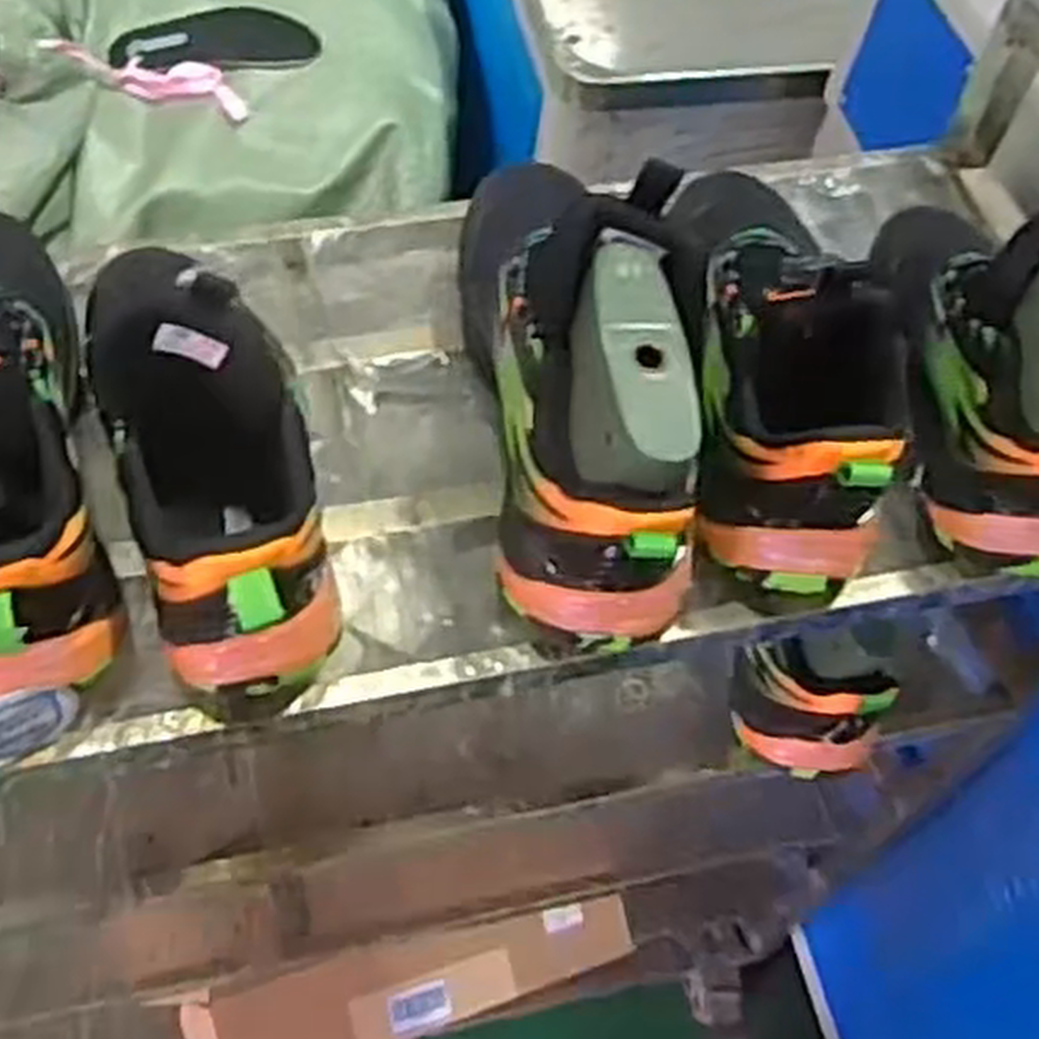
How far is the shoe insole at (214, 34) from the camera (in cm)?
130.3
